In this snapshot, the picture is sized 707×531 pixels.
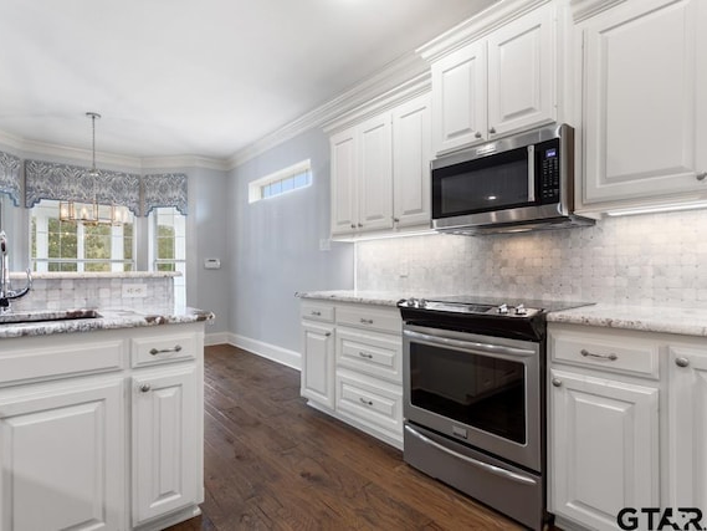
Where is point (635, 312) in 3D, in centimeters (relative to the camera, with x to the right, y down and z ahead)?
(120, 20, 171)

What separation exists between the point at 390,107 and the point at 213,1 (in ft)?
4.26

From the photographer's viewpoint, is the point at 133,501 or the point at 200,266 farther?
the point at 200,266

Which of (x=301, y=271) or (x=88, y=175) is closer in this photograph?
(x=301, y=271)

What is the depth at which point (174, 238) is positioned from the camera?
18.7ft

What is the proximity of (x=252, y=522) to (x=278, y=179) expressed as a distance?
12.5 ft

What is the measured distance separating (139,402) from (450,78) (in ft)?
7.60

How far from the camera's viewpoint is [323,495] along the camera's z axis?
1.97 m

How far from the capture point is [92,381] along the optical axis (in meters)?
1.46

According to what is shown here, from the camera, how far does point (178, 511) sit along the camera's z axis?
1.70 m

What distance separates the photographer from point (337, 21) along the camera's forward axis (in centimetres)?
256

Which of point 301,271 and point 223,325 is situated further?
point 223,325

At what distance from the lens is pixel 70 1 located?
2.34 m

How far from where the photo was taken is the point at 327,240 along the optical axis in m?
3.88

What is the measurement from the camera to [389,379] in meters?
2.46

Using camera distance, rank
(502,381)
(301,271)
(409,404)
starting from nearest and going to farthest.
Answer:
(502,381), (409,404), (301,271)

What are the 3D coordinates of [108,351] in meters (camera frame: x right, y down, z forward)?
(-0.95, 0.33, 1.49)

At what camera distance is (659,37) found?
1651 mm

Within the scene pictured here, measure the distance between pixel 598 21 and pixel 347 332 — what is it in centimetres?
217

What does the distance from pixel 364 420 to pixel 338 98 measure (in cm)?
279

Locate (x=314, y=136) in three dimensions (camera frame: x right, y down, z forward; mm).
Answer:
(-403, -1341, 4080)

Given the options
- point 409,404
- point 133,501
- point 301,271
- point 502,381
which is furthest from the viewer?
point 301,271

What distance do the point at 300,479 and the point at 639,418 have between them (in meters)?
1.60
